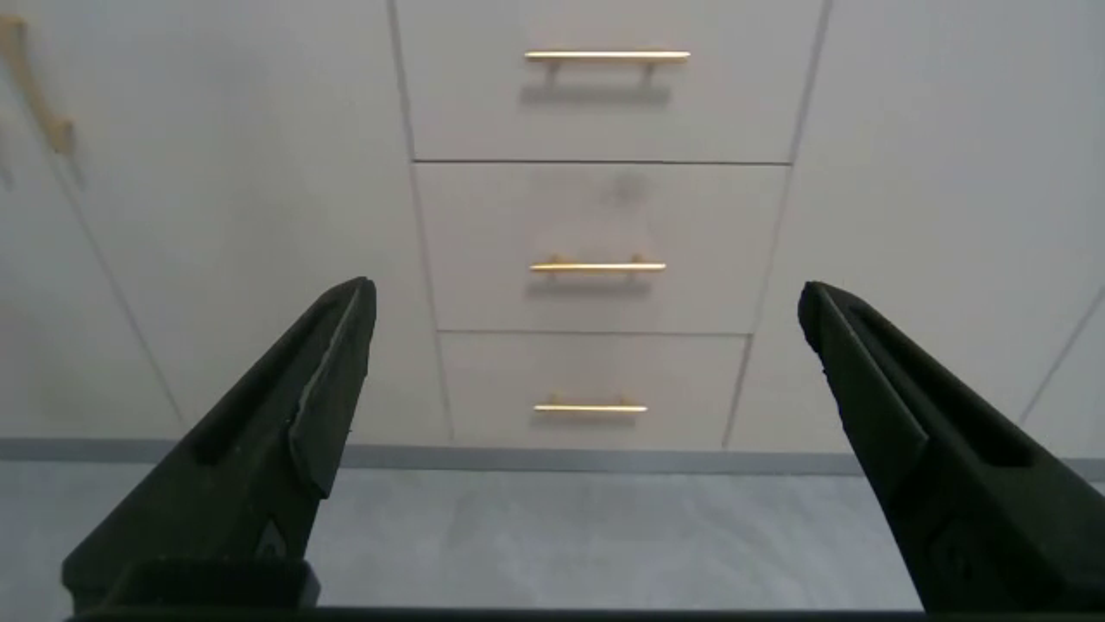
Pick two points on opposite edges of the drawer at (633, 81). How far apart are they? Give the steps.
Physical size ≈ 38.2 cm
Opposite edges: (406, 81), (803, 81)
Apparent size = 803 - 406 = 397 px
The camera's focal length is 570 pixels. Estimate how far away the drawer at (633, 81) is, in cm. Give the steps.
Depth = focal length × physical size / apparent size = 570 × 38.2 / 397 = 54.8 cm
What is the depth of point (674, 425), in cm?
82.8
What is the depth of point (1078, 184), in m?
0.593
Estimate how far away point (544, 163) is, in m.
0.592
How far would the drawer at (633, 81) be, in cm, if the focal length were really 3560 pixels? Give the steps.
Depth = focal length × physical size / apparent size = 3560 × 38.2 / 397 = 342.5 cm
